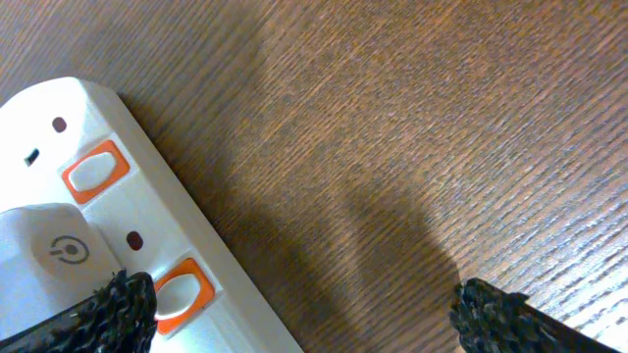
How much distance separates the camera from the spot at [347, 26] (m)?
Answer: approx. 0.116m
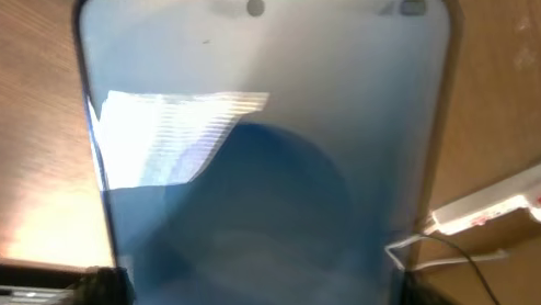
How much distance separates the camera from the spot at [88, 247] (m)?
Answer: approx. 0.361m
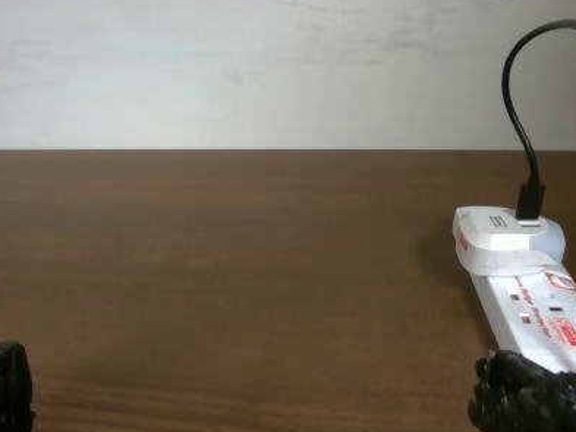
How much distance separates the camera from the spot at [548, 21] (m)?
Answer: approx. 0.545m
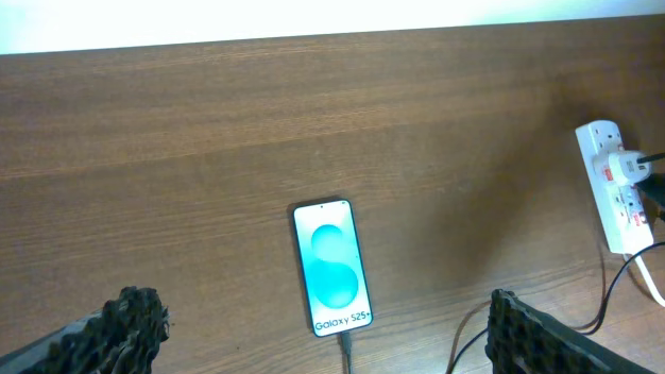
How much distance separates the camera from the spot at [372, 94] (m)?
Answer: approx. 0.492m
